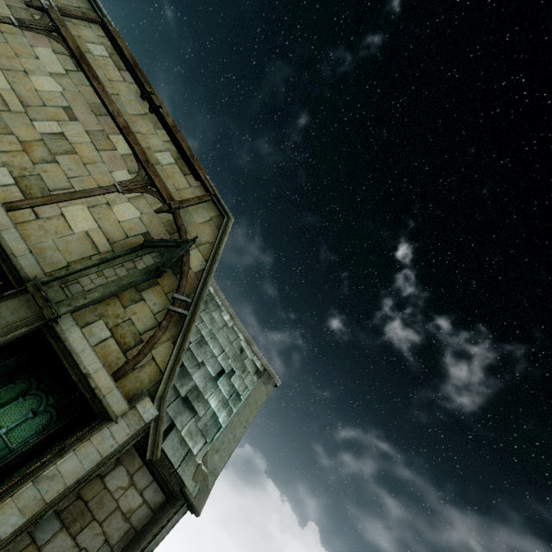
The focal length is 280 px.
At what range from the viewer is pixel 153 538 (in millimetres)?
6160

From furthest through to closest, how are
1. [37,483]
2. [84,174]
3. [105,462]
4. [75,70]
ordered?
[75,70] → [84,174] → [105,462] → [37,483]

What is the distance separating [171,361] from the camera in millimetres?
7422

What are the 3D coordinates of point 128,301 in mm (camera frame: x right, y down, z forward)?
(-3999, 688, 7461)

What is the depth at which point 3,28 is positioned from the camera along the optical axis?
809 cm

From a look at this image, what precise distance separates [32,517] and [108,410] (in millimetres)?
1905

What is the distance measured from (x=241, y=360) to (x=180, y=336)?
357 centimetres

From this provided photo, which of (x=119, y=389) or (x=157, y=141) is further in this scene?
(x=157, y=141)

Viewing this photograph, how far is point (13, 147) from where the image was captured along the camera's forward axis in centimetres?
714

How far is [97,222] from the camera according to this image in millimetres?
7723

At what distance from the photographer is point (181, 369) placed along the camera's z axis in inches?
331

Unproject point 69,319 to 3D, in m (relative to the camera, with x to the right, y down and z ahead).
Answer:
(-4.75, 1.00, 6.35)

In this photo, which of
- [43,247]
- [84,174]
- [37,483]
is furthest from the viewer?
[84,174]

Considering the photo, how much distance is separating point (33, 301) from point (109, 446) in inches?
138

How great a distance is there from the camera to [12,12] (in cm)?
841

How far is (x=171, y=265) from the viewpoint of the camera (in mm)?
7895

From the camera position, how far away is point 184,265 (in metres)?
8.65

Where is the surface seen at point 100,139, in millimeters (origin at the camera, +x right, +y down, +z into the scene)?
(-5495, -4280, 8641)

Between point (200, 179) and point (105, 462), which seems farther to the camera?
point (200, 179)

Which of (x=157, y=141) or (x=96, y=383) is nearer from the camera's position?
(x=96, y=383)

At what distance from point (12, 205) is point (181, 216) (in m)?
4.11

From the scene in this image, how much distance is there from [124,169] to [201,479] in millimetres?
9272

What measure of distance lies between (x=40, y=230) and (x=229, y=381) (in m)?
7.04
